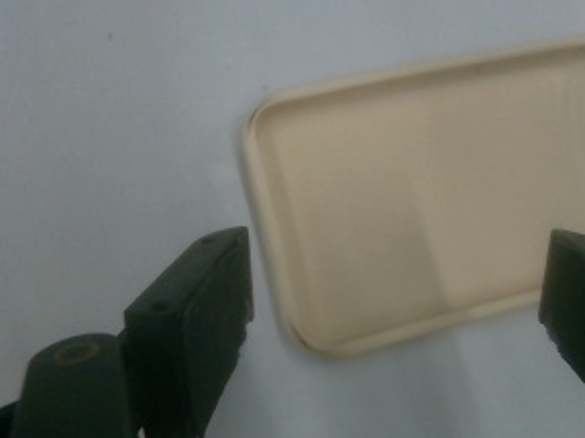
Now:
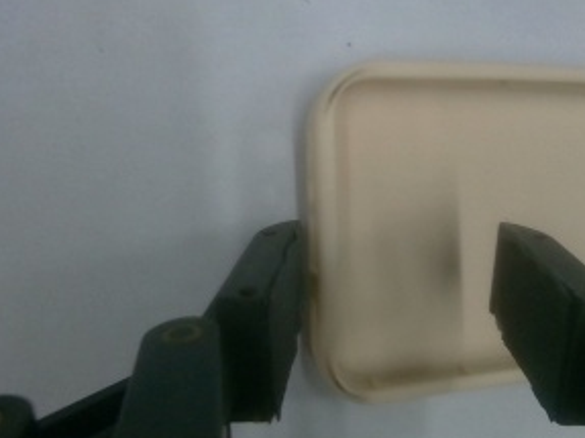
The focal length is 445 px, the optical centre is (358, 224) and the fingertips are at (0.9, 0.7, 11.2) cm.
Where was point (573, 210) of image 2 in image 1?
[488, 173]
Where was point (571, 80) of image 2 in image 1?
[447, 70]
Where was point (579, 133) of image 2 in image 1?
[470, 109]
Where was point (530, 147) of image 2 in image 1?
[432, 129]
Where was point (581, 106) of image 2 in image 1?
[464, 88]
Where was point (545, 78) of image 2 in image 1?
[424, 73]
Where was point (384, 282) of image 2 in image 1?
[336, 264]
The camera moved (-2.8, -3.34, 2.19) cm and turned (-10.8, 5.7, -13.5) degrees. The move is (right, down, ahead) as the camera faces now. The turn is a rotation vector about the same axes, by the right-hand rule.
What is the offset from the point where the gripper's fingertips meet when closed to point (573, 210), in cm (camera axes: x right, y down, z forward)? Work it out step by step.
In image 1: (488, 173)
Lens distortion: small
Without the rotation = (488, 173) rotated by (10.8, -5.7, 13.5) degrees = (463, 116)
Disparity in x = 463 - 573 = -110 px
Pixels from centre = 463 - 358 = 105 px
Depth = (focal length × move right - pixels from centre × move ahead) / disparity = (445 × (-2.8) - 105 × 2.19) / (-110) = (-1246 - 229.95) / (-110) = -1475.95 / (-110) = 13.4 cm
Right of the camera = (x - centre x) × depth / focal length = (573 - 358) × 13.4 / 445 = 6.5 cm
Down from the camera = (y - centre y) × depth / focal length = (210 - 224) × 13.4 / 445 = -0.4 cm
From the fingertips = (right, down, depth) - fingertips = (6.5, -0.4, 13.4) - (0.9, 0.7, 11.2) = (5.6, -1.1, 2.2) cm
Between the fingers? no
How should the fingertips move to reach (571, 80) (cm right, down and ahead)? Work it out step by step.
In image 1: (447, 70)
Lens distortion: small
Without the rotation = (447, 70) rotated by (10.8, -5.7, 13.5) degrees = (453, -4)
Disparity in x = 453 - 571 = -118 px
Pixels from centre = 453 - 358 = 95 px
Depth = (focal length × move right - pixels from centre × move ahead) / disparity = (445 × (-2.8) - 95 × 2.19) / (-118) = (-1246 - 208.05) / (-118) = -1454.05 / (-118) = 12.3 cm
Right of the camera = (x - centre x) × depth / focal length = (571 - 358) × 12.3 / 445 = 5.9 cm
Down from the camera = (y - centre y) × depth / focal length = (80 - 224) × 12.3 / 445 = -4.0 cm
From the fingertips = (right, down, depth) - fingertips = (5.9, -4.0, 12.3) - (0.9, 0.7, 11.2) = (5.0, -4.7, 1.1) cm
Between the fingers? no
